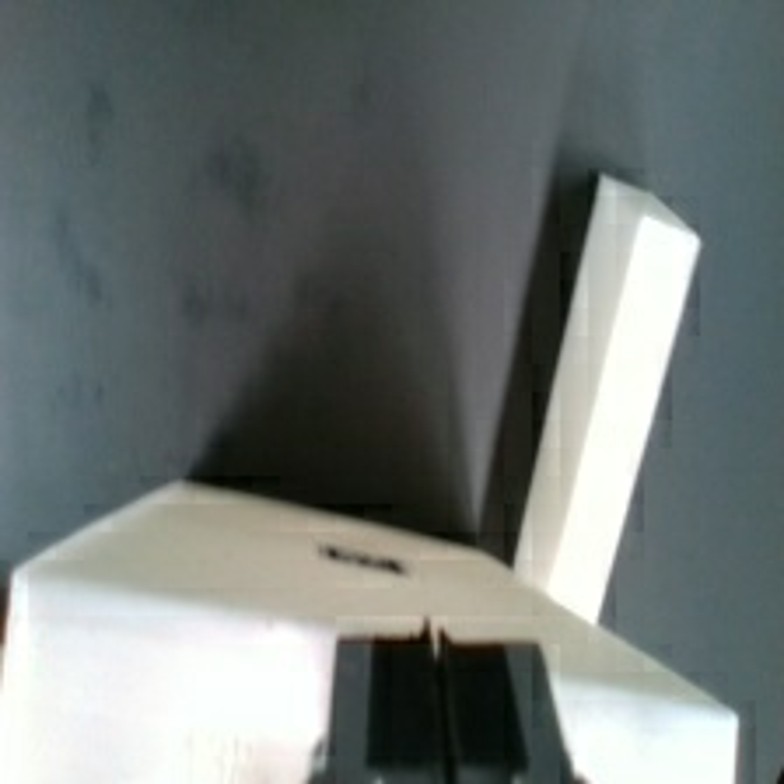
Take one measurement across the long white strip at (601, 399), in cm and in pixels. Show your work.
Physical size ≈ 3.5 cm
Edge pixels: (555, 389), (654, 412)
Apparent size = √((654 - 555)² + (412 - 389)²) = 102 px
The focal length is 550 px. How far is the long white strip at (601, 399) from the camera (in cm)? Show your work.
Depth = focal length × physical size / apparent size = 550 × 3.5 / 102 = 18.9 cm
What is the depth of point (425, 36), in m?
0.178
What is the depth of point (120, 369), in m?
0.195
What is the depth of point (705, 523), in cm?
24.0
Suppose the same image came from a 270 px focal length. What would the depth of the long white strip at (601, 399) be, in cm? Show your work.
Depth = focal length × physical size / apparent size = 270 × 3.5 / 102 = 9.3 cm
